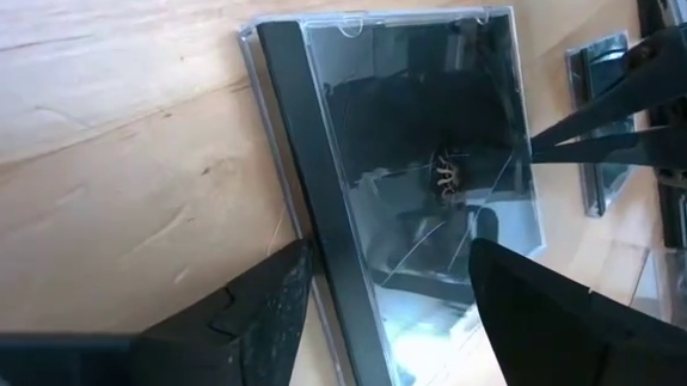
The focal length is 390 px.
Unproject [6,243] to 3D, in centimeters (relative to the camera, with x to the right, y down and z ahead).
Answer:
(-6.0, 0.9, 6.8)

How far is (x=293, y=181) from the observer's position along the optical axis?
0.363 feet

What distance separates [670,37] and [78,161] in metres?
0.203

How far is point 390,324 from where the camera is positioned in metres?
0.129

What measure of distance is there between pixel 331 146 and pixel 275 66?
1.03 inches

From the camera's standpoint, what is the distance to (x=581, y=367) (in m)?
0.061

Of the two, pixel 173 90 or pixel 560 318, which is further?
pixel 173 90

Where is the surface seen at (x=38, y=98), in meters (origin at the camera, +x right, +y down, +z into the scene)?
(-0.057, -0.018, 0.071)

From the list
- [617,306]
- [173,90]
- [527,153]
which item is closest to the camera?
[617,306]

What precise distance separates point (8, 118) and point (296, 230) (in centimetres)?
6.8

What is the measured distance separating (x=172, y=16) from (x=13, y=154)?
0.143 feet

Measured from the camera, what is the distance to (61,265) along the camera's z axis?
2.90 inches

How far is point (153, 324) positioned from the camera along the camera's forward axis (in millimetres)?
85

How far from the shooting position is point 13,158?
0.069 meters

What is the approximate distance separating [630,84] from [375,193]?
0.419 ft

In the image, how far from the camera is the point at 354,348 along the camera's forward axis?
0.393 ft

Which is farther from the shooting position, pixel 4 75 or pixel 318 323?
pixel 318 323

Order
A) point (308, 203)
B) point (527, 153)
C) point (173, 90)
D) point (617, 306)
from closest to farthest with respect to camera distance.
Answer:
point (617, 306)
point (173, 90)
point (308, 203)
point (527, 153)

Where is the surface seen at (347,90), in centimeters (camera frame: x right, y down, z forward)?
(0.1, -3.1, 11.6)

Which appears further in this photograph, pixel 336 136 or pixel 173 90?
pixel 336 136

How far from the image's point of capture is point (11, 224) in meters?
0.068

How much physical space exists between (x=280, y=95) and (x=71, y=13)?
0.152 feet

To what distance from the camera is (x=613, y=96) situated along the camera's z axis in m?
0.167
